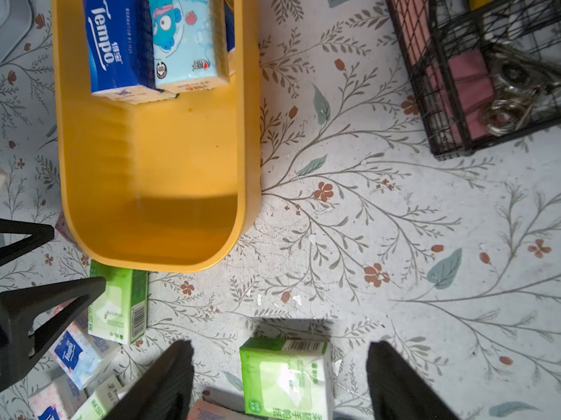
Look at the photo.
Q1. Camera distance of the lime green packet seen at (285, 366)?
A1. About 8.5 in.

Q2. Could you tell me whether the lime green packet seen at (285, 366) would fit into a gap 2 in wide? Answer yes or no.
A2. No.

